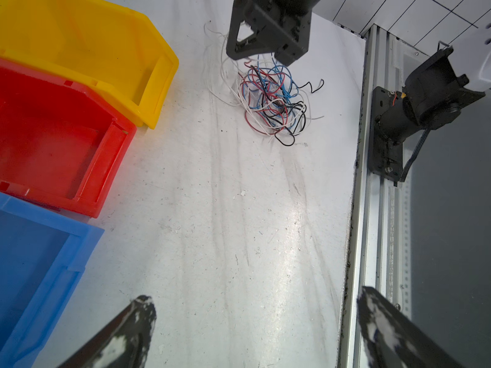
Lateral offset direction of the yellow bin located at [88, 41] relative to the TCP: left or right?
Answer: Left.
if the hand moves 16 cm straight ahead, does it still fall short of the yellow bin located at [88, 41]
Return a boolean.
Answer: True
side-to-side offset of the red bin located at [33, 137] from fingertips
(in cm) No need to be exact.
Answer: Left: 26 cm.
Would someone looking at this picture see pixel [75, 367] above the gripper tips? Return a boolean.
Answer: False.
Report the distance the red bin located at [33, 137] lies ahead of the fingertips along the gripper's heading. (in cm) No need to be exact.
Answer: Approx. 19 cm.
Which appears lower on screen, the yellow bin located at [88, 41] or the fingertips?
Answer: The fingertips.
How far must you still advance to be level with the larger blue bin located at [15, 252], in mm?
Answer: Approx. 107 mm.
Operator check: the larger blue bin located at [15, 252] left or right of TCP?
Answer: Left.
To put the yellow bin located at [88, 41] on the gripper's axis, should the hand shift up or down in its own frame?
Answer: Up.
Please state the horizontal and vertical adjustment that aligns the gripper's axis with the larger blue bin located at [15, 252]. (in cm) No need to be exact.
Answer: Left: 25 cm, then down: 7 cm.
